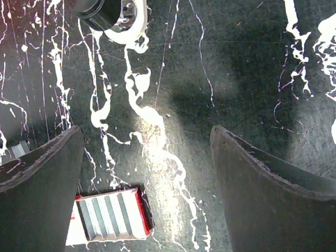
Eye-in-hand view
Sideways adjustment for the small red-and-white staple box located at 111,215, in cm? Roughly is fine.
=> left by 3 centimetres
